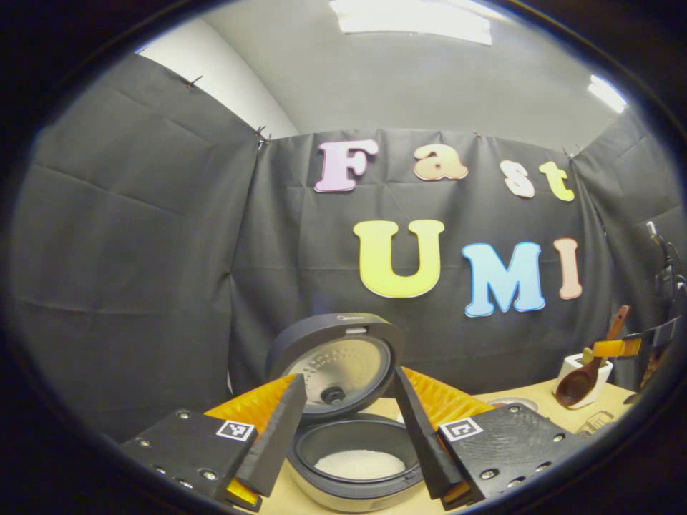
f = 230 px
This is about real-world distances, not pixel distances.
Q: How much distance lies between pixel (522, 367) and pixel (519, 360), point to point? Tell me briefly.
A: approx 4.5 cm
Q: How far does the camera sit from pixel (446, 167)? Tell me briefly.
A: Close to 90.8 cm.
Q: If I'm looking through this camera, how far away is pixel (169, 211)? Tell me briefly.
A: The camera is 63.6 cm from pixel (169, 211).
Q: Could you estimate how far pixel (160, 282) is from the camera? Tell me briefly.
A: Roughly 58.7 cm.
